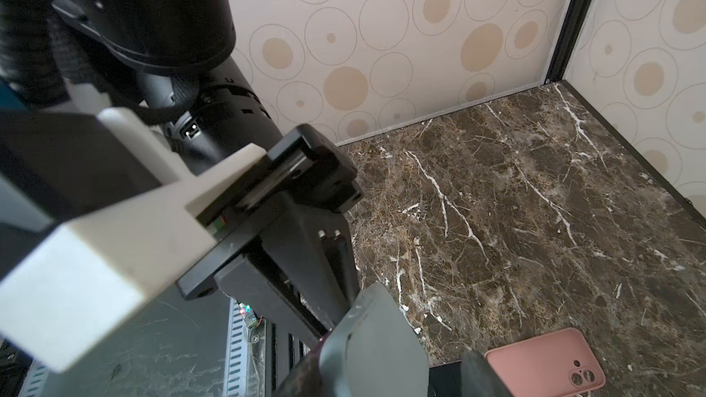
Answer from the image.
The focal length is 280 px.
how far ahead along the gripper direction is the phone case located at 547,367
about 19.6cm
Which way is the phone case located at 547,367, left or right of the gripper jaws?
right
